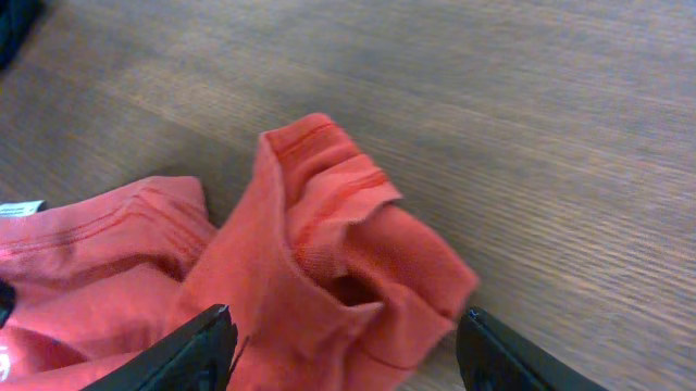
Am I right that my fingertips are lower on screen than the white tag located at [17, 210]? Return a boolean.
True
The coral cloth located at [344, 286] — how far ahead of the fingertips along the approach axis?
3.0 cm
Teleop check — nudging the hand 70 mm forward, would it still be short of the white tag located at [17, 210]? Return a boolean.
True
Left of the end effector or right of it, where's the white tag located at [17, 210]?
Left
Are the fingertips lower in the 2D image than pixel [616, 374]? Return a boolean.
False
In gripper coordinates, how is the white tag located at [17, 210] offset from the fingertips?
Left 20.0 cm, down 2.6 cm and forward 11.7 cm
